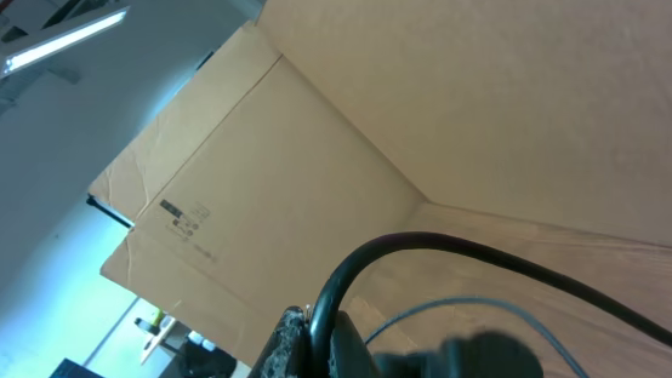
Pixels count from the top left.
Give me the range from the camera to the point at column 308, row 355. Give it in m. -> Looking through the camera, the point at column 308, row 355 is about 0.077 metres away.
Range to the point at column 220, row 296? Give it in m. -> In camera coordinates, the point at column 220, row 296 has a depth of 1.140 metres.
Tell me if the point at column 463, row 350 is beyond 0.56 metres from the camera. -> No
The point at column 371, row 161 or the point at column 567, row 264, which one's closer? -> When the point at column 567, row 264 and the point at column 371, row 161 are compared by distance to the camera, the closer is the point at column 567, row 264.
does the point at column 148, row 302 sit further than 2.6 metres away from the lens -> No
